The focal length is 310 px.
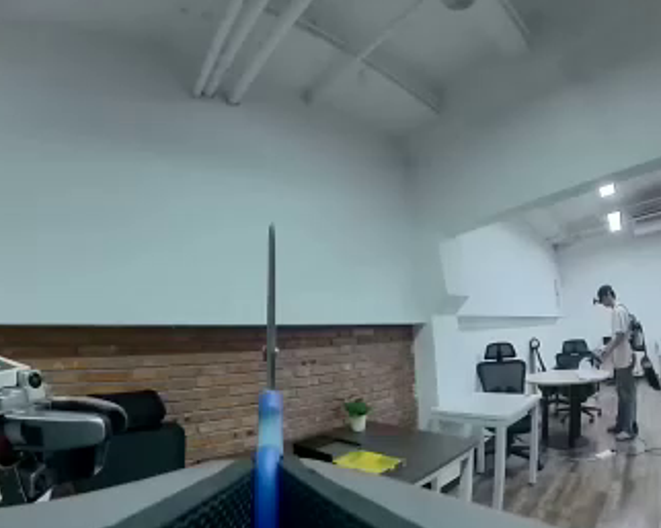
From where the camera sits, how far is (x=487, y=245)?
3689 mm

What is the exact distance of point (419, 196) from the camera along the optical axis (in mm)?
2702

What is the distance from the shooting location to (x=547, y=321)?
5200mm

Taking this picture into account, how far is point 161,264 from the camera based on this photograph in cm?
124.4

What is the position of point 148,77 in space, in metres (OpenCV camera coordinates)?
(-0.953, -1.086, 1.431)

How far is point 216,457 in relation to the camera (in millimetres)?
1268

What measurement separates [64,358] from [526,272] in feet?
18.032

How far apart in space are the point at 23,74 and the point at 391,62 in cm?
232.4

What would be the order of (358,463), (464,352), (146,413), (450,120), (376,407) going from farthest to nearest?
1. (464,352)
2. (450,120)
3. (376,407)
4. (358,463)
5. (146,413)

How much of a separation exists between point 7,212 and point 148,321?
77.6cm

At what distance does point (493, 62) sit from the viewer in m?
2.222

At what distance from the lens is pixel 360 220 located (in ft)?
7.216

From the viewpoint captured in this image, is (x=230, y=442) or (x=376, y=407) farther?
(x=376, y=407)

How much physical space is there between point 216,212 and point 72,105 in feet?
3.012

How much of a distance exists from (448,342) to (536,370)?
3056 mm

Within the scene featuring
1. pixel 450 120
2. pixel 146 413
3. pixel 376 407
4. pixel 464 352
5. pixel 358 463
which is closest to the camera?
pixel 146 413

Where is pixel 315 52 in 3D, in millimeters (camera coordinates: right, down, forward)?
(-53, -1376, 1860)

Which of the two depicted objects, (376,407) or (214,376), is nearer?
(214,376)

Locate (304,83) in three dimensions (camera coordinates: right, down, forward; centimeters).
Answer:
(-14.4, -129.8, 210.1)

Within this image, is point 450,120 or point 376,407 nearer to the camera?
point 376,407

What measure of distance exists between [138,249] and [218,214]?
450 millimetres

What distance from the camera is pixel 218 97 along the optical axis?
5.578 feet

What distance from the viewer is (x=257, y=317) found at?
1491mm
